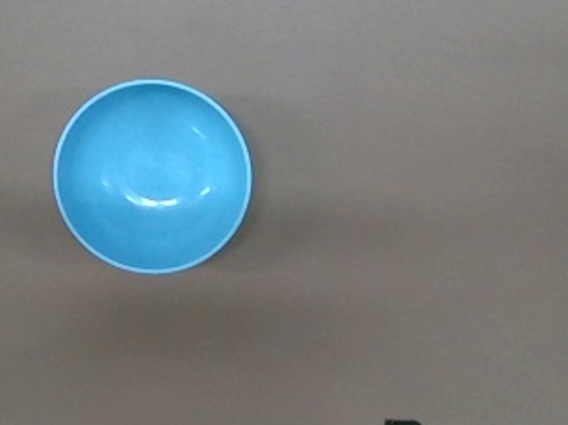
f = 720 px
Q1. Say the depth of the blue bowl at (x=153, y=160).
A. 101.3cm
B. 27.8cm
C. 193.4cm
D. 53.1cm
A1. D

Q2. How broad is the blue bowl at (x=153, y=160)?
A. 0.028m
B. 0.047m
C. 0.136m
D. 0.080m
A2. C

